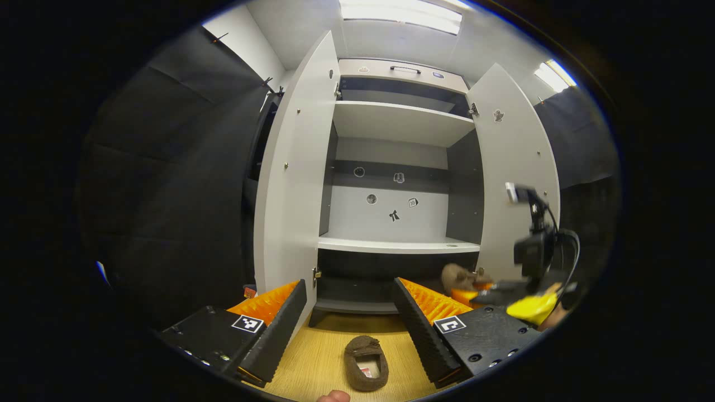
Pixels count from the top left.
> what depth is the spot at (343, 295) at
Approx. 49.2 centimetres.
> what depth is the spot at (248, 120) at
Approx. 83.9 centimetres.
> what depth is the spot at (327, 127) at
Approx. 42.9 centimetres.
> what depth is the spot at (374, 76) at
Approx. 49.9 centimetres.
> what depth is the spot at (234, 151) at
Approx. 77.0 centimetres.
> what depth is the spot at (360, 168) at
Approx. 71.0 centimetres.
